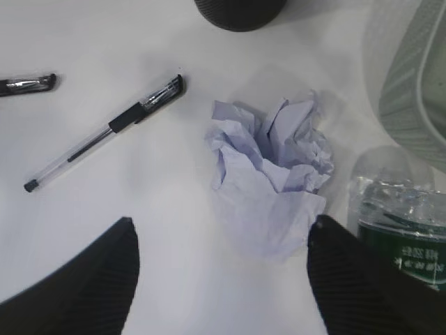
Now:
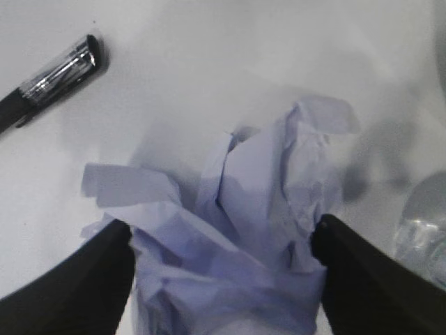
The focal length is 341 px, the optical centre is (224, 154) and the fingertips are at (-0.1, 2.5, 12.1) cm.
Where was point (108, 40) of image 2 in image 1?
[186, 77]
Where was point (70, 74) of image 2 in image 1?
[166, 95]
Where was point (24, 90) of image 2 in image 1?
[142, 102]
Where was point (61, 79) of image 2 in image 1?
[161, 97]
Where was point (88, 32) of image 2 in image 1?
[177, 73]
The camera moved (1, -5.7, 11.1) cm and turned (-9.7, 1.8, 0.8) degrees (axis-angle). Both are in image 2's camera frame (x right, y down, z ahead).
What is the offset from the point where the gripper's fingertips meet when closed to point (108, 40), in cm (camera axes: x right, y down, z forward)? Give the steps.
Same point in image 1: (186, 77)
Lens distortion: small
With the camera's turn undone = (186, 77) rotated by (9.7, -1.8, -0.8) degrees = (171, 13)
Disparity in x = 171 - 108 = 63 px
Pixels from centre = 171 - 224 = -53 px
Depth = (focal length * move right - pixels from centre * move ahead) / disparity = (341 * 1 - (-53) * 11.1) / 63 = (341 - (-588.3)) / 63 = 929.3 / 63 = 14.8 cm
Right of the camera = (x - centre x) * depth / focal length = (108 - 224) * 14.8 / 341 = -5.0 cm
Down from the camera = (y - centre y) * depth / focal length = (40 - 154) * 14.8 / 341 = -4.9 cm
From the fingertips = (right, down, depth) - fingertips = (-5.0, -4.9, 14.8) - (-0.1, 2.5, 12.1) = (-4.9, -7.4, 2.7) cm
Would closing now pinch that exact spot? no
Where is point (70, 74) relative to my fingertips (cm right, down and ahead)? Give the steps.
Same point in image 1: (166, 95)
Lens distortion: small
With the camera's turn undone = (166, 95) rotated by (9.7, -1.8, -0.8) degrees = (151, 34)
Disparity in x = 151 - 70 = 81 px
Pixels from centre = 151 - 224 = -73 px
Depth = (focal length * move right - pixels from centre * move ahead) / disparity = (341 * 1 - (-73) * 11.1) / 81 = (341 - (-810.3)) / 81 = 1151.3 / 81 = 14.2 cm
Right of the camera = (x - centre x) * depth / focal length = (70 - 224) * 14.2 / 341 = -6.4 cm
Down from the camera = (y - centre y) * depth / focal length = (74 - 154) * 14.2 / 341 = -3.3 cm
From the fingertips = (right, down, depth) - fingertips = (-6.4, -3.3, 14.2) - (-0.1, 2.5, 12.1) = (-6.3, -5.8, 2.1) cm
Would closing now pinch that exact spot? no
